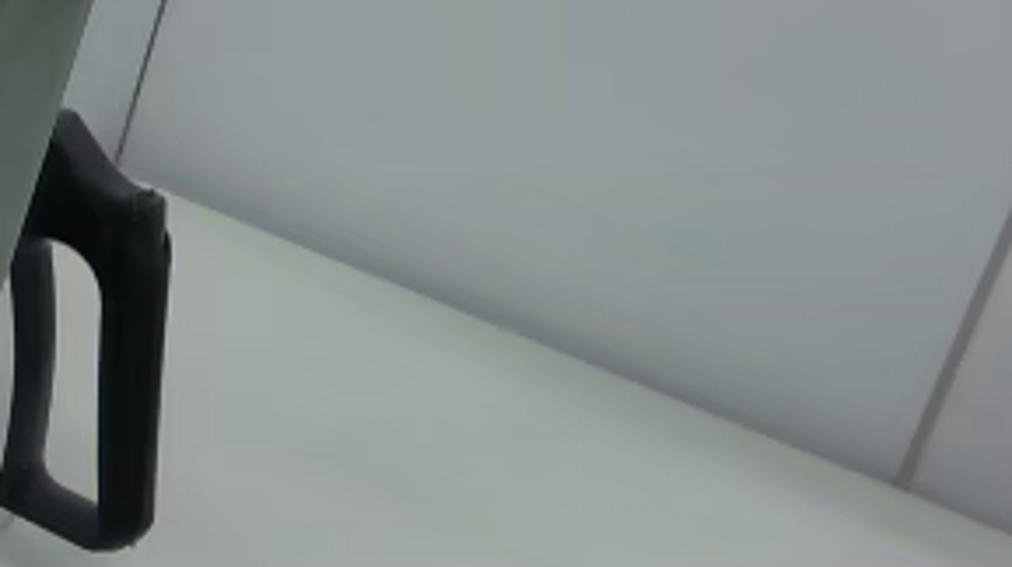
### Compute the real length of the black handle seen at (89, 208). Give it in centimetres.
10.0

